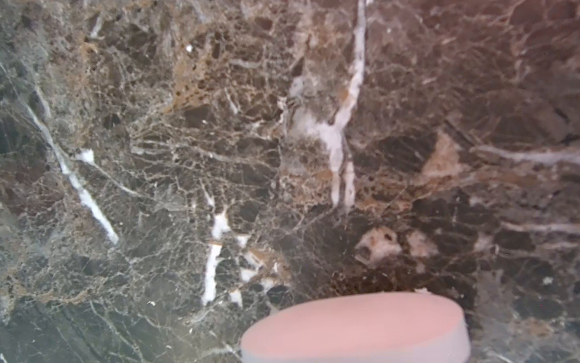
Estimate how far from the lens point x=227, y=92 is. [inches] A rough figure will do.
about 5 in
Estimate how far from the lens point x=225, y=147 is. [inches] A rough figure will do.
about 5 in
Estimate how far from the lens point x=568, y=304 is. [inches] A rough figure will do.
about 3 in
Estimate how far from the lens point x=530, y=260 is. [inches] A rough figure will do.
about 3 in
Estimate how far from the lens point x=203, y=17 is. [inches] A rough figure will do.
about 6 in
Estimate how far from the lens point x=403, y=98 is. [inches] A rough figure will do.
about 4 in
